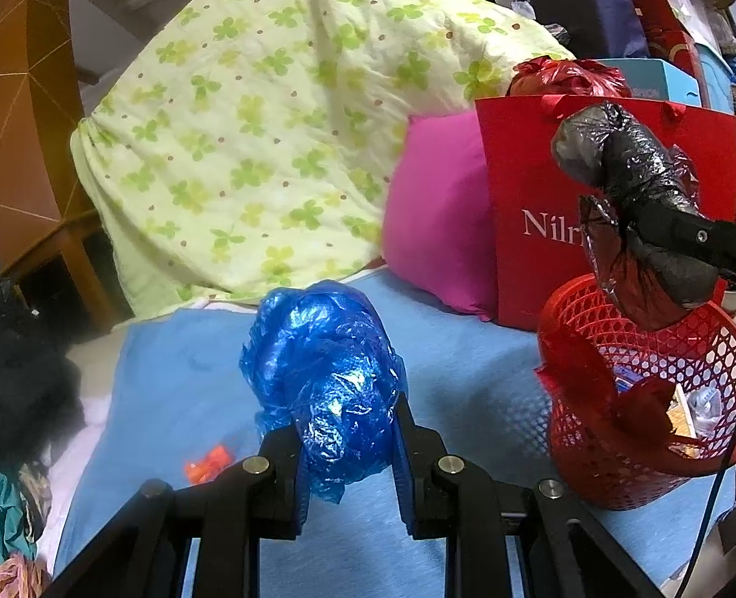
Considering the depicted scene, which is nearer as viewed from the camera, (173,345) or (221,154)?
(173,345)

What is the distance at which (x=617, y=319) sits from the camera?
0.300 m

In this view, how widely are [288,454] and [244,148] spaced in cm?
105.7

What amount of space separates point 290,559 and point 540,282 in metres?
0.434

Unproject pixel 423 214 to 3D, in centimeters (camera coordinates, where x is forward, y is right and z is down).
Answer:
(56.7, 9.6, -14.7)

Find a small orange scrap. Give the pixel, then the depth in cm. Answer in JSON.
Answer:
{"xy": [205, 465], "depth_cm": 36.3}

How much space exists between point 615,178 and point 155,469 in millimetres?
594

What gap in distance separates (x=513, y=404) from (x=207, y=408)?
18.27 inches

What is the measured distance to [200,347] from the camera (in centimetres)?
65.2

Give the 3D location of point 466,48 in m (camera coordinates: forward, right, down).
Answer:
(0.549, 0.218, -0.535)

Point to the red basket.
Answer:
[644,416]

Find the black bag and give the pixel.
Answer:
(639, 180)

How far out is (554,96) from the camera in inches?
9.90

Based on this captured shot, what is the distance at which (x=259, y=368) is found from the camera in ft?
0.415

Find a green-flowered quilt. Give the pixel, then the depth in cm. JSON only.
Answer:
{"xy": [260, 119], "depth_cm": 91.5}

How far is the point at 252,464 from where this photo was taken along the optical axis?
0.074 m

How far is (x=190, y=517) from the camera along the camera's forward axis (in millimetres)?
57

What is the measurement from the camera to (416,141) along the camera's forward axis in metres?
0.659

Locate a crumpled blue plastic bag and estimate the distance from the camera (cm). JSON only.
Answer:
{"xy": [326, 372], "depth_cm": 10.6}

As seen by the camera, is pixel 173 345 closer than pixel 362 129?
Yes

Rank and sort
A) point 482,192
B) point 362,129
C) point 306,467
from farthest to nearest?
point 362,129, point 482,192, point 306,467

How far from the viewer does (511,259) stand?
1.384 feet

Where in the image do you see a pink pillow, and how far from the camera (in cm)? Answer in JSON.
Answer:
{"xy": [436, 213], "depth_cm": 53.5}
